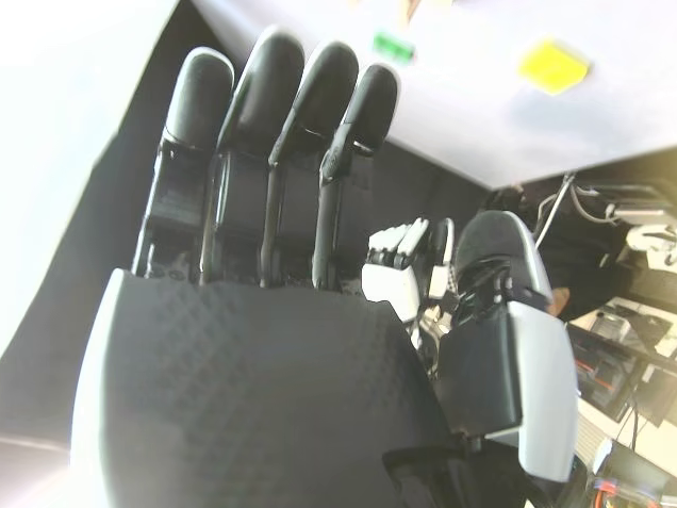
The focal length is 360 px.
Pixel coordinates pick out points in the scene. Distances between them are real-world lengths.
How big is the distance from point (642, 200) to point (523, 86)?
0.592 meters

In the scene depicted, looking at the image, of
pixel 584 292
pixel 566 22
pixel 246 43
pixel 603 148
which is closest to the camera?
pixel 566 22

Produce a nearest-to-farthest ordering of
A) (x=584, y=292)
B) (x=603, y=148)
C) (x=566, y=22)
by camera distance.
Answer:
1. (x=566, y=22)
2. (x=603, y=148)
3. (x=584, y=292)

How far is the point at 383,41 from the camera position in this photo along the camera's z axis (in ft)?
1.529

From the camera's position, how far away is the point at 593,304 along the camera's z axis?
119.2cm

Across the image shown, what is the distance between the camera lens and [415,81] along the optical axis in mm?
532

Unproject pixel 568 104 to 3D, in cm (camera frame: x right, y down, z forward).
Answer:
(26.2, -17.0, 39.8)

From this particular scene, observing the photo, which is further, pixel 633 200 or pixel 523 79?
pixel 633 200

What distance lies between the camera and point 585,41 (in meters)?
0.302

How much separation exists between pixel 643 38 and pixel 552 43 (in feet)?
0.240

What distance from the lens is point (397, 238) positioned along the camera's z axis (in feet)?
1.620

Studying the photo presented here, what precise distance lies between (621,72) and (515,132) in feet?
0.678

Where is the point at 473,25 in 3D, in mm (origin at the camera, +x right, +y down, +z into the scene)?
(133, -226, 355)

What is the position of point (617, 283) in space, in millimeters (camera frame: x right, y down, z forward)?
(969, 102, 1171)

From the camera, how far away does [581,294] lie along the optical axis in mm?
1174

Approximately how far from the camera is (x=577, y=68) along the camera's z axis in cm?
33.0

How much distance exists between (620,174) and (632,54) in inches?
21.95

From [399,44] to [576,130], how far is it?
24.6cm

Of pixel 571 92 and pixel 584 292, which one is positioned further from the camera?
pixel 584 292

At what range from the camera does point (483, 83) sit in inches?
17.60

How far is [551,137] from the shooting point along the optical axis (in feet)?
1.590

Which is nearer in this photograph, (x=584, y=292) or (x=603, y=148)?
(x=603, y=148)

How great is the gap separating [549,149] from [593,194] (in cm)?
49.0
